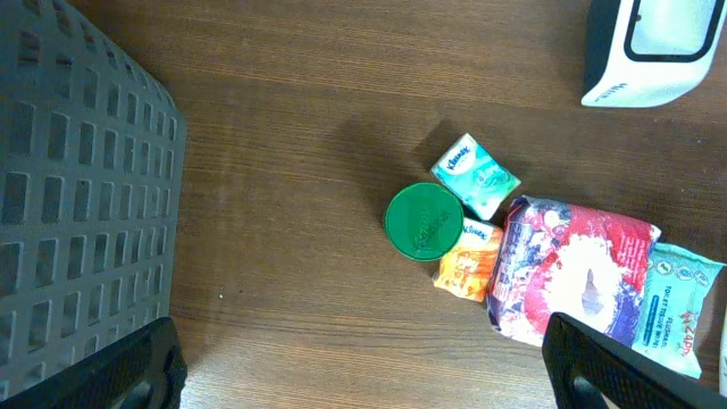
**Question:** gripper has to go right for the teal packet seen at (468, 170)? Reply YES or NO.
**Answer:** YES

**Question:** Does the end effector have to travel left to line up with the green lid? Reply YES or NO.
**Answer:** NO

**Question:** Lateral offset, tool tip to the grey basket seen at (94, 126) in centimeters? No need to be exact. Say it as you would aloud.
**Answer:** eighteen centimetres to the left

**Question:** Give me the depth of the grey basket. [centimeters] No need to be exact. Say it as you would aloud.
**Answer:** twenty-five centimetres

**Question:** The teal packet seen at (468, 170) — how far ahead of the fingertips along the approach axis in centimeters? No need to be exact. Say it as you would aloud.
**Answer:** twenty-seven centimetres

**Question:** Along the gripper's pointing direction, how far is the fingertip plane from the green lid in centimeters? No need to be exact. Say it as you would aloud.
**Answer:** twenty centimetres

